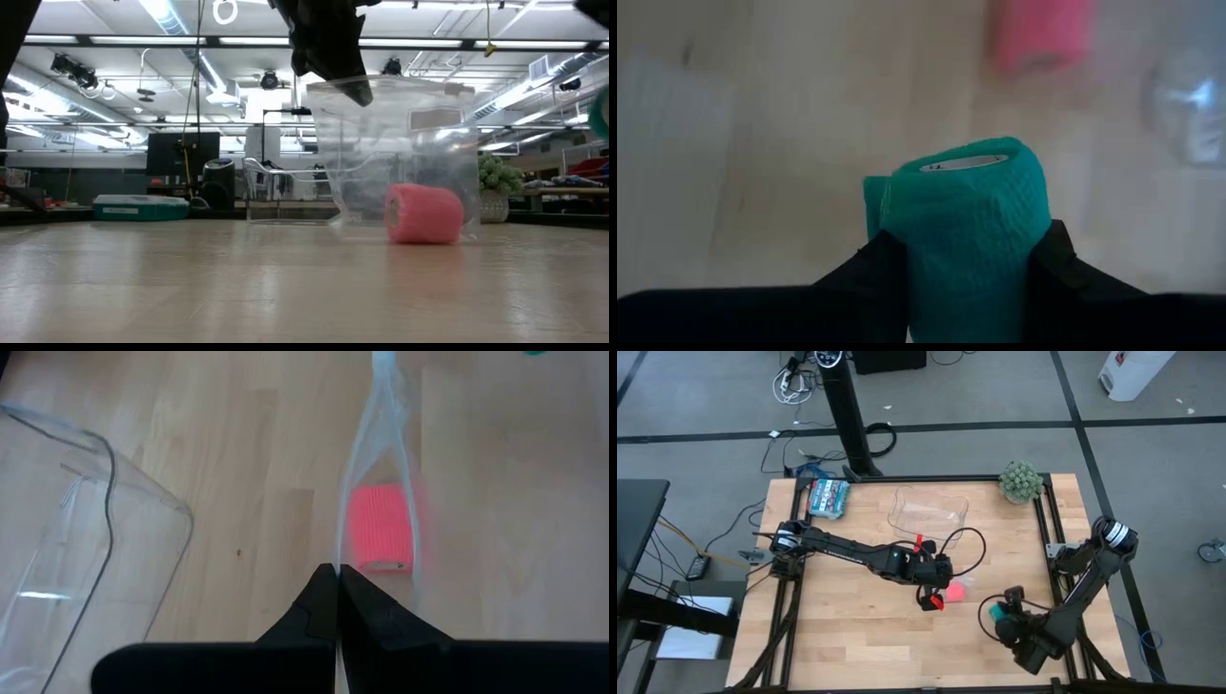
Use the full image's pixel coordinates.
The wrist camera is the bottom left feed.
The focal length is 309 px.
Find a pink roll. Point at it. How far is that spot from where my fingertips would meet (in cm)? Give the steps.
Where the fingertips would meet: pixel (335, 579), depth ≈ 11.0 cm
Pink roll: pixel (382, 527), depth ≈ 23.9 cm
Ahead = object depth - fingertip depth = 23.9 - 11.0 = 12.9 cm
Right of the fingertips ≈ 4.8 cm
Down from the fingertips ≈ -1.7 cm
Total distance = √(ahead² + right² + down²) = √(12.9² + 4.8² + (-1.7)²) = 13.9 cm
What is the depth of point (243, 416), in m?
0.29
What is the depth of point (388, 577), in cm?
23.8
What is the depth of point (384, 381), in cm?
27.7
